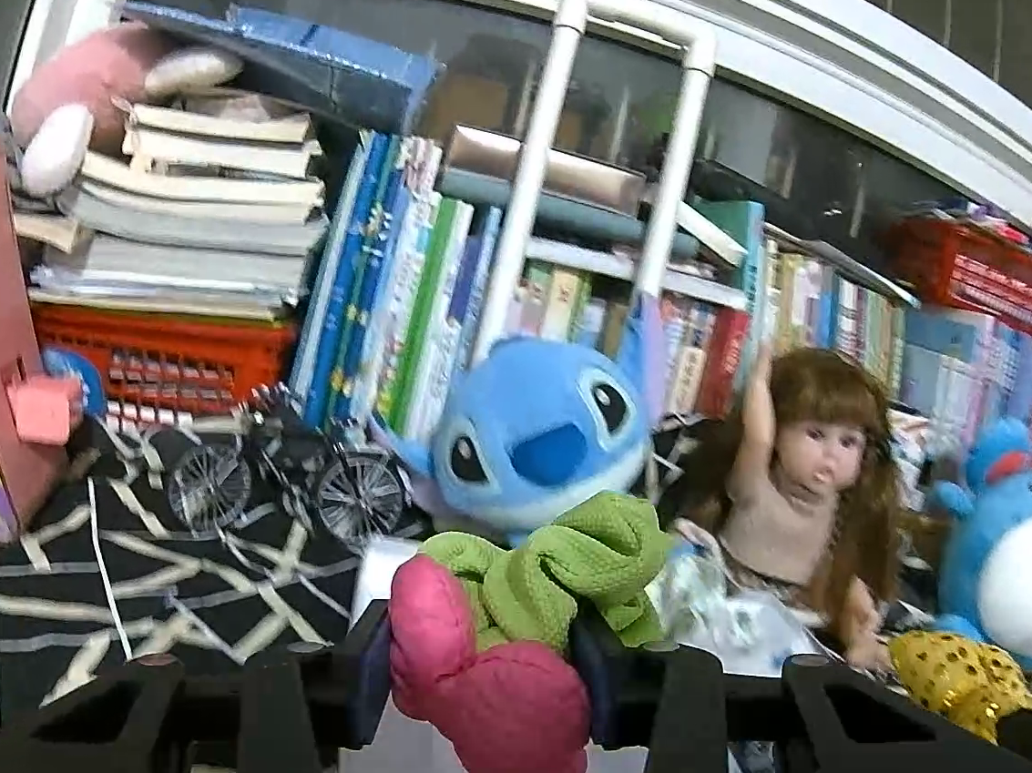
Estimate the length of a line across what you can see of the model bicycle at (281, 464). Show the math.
Actual size ≈ 15.8 cm
Edges: (186, 454), (402, 477)
Size in pixels = √((402 − 186)² + (477 − 454)²) = 217 px
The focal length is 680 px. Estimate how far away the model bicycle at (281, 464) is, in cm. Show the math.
Depth = focal length × actual size ÷ size in pixels = 680 × 15.8 ÷ 217 = 49.5 cm
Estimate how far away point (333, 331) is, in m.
0.500
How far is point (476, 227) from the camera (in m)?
0.521
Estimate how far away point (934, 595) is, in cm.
56.0
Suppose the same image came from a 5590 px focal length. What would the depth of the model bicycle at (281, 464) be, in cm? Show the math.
Depth = focal length × actual size ÷ size in pixels = 5590 × 15.8 ÷ 217 = 407.0 cm
